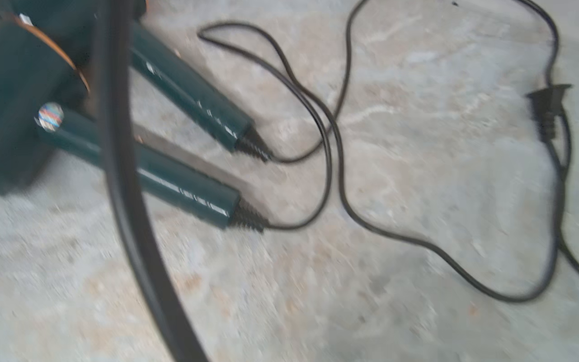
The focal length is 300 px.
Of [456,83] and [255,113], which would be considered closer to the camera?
[255,113]

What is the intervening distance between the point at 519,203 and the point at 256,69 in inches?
10.53

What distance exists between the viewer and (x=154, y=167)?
22.7cm

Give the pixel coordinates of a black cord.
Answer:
(131,201)

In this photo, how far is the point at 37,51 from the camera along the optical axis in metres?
0.224

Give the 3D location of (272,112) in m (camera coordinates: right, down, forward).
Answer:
(-0.019, -0.059, 0.306)

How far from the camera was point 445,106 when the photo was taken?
13.12 inches

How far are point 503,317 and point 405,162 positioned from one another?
0.455 feet

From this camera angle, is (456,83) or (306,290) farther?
(456,83)

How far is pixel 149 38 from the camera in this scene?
0.276 metres

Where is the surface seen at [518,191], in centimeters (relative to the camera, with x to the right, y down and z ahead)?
(19.9, 1.2, 30.0)

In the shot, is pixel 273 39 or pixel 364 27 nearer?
pixel 273 39

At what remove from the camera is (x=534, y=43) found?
0.383 meters

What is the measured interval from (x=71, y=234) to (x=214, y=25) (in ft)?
0.810

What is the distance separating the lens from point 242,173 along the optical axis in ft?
0.899

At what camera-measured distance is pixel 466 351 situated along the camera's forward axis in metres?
0.232

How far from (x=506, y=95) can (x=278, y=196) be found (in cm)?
25.3

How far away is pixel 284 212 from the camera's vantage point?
26.3cm
